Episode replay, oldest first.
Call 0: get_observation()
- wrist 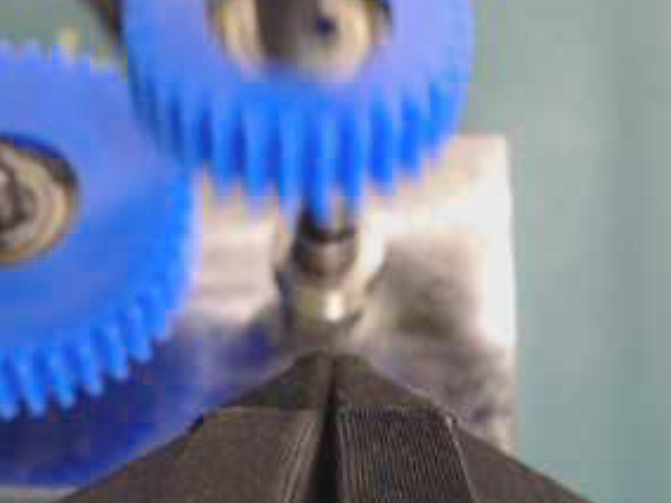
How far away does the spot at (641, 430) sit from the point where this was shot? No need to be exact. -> About 29 centimetres.
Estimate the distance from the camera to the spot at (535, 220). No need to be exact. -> About 31 centimetres.
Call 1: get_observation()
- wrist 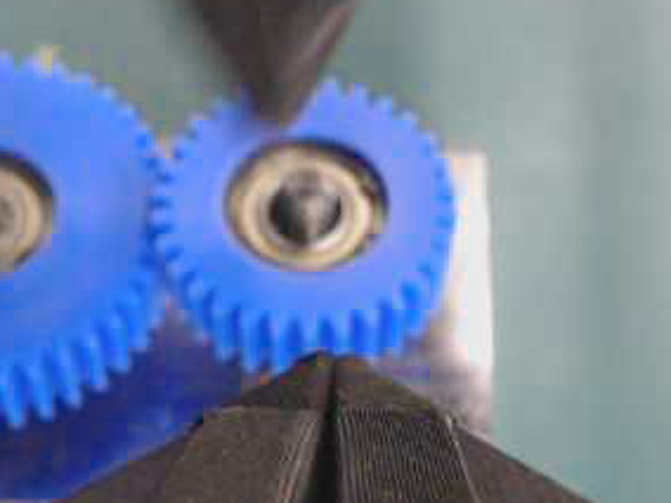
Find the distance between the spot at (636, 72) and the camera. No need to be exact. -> About 34 centimetres.
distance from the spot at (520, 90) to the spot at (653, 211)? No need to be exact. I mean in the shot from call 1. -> About 4 centimetres.
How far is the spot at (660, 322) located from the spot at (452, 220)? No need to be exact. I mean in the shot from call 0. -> About 6 centimetres.
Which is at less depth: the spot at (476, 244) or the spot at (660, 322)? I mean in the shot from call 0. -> The spot at (476, 244).
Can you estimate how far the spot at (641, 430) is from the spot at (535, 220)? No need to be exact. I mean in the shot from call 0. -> About 5 centimetres.
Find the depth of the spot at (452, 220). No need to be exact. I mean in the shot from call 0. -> About 26 centimetres.
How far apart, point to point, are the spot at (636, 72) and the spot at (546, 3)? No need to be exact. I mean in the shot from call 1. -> About 3 centimetres.
